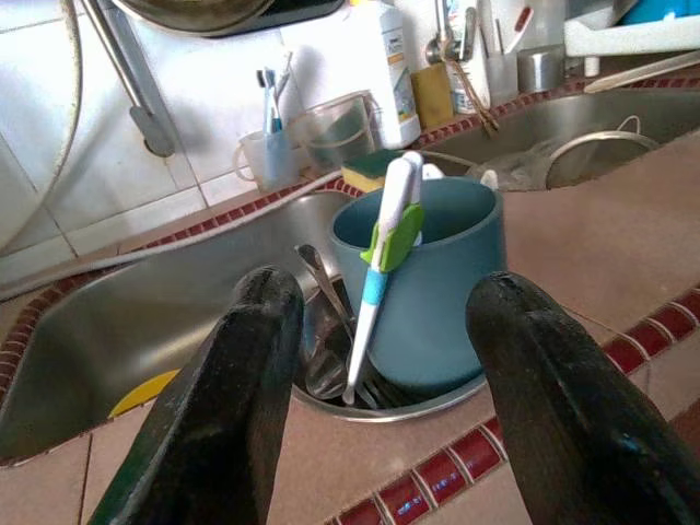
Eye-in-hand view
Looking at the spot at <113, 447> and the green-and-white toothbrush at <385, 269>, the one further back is the spot at <113, 447>.
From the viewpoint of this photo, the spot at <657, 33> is 621 mm away.
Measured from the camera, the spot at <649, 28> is 629 mm away.
